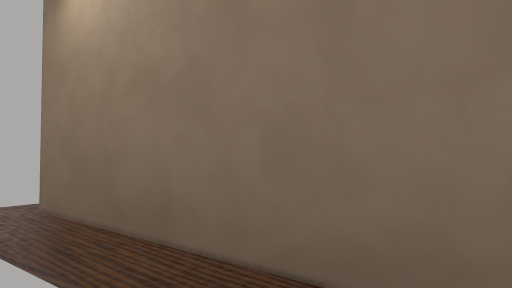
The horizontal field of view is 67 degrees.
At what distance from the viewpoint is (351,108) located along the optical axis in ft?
4.829

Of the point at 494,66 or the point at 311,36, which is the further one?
the point at 311,36

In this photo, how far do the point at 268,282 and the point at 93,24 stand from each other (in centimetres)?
205.1

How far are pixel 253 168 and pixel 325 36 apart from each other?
0.646 m

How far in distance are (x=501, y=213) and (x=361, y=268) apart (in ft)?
1.663

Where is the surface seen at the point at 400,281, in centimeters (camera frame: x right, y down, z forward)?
(50.3, 47.9, 135.2)

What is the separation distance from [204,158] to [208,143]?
80mm

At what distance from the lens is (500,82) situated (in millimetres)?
1179

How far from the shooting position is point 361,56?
57.10 inches

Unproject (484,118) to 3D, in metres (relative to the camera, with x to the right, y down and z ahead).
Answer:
(0.708, -0.079, 1.204)

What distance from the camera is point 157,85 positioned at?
85.89 inches

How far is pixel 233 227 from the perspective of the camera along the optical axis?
1824 millimetres

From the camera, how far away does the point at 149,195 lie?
2.212 meters

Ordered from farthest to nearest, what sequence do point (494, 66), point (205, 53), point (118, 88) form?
point (118, 88)
point (205, 53)
point (494, 66)

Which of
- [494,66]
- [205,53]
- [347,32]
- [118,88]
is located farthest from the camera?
[118,88]

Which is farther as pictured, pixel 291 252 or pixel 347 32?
pixel 291 252

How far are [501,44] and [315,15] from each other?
0.675 m

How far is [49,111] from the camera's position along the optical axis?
2.974m

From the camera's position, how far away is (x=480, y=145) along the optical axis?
3.967 ft

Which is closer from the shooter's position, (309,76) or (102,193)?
(309,76)

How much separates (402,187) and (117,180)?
5.674ft

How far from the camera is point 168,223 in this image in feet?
6.916

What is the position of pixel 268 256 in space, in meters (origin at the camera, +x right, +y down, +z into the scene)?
(0.055, 0.492, 1.698)
